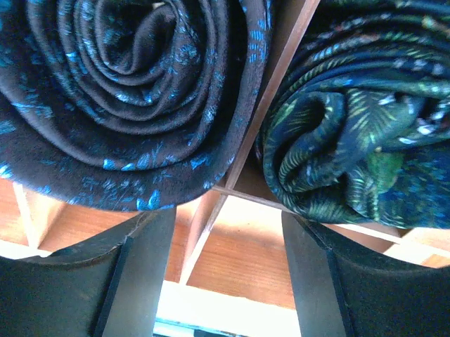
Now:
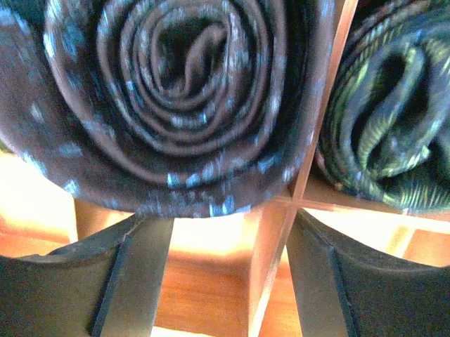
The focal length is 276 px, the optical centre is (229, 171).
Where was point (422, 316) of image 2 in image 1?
on the gripper
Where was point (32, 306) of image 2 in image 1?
on the gripper
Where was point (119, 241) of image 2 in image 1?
on the gripper
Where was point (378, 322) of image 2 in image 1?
on the gripper
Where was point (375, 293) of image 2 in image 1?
on the gripper
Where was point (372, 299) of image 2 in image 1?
on the gripper
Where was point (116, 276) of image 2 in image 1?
on the gripper
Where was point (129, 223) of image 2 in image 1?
on the gripper
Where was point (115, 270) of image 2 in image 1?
on the gripper
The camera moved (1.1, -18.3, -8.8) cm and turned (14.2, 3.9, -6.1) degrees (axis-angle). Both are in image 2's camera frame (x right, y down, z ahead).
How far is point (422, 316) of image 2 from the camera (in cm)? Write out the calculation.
Same point in image 1: it moves with the camera, so can't triangulate
Estimated depth ≈ 4.7 cm
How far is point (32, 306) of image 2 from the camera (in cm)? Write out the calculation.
Same point in image 1: it moves with the camera, so can't triangulate
Estimated depth ≈ 4.8 cm
